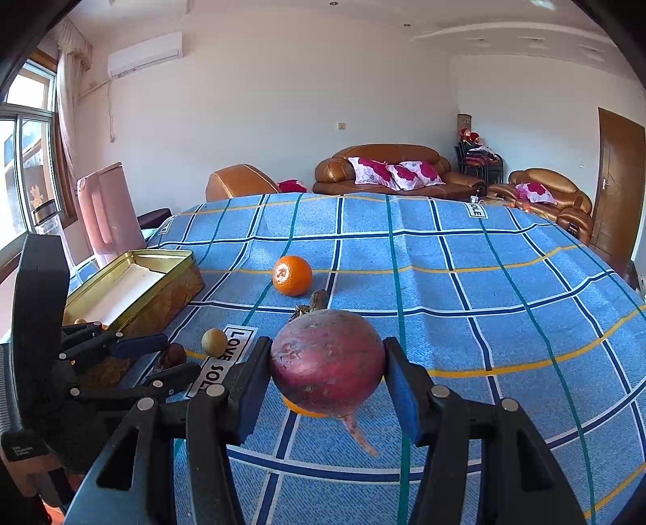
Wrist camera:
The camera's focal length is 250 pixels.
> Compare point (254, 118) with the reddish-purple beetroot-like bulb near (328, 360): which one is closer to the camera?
The reddish-purple beetroot-like bulb near (328, 360)
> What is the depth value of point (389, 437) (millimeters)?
132 millimeters
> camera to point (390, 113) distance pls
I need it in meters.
2.699 meters
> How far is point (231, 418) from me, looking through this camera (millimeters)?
65 millimeters
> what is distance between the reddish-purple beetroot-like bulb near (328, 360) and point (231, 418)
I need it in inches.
1.6 inches
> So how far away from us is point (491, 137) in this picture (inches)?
113.4 inches
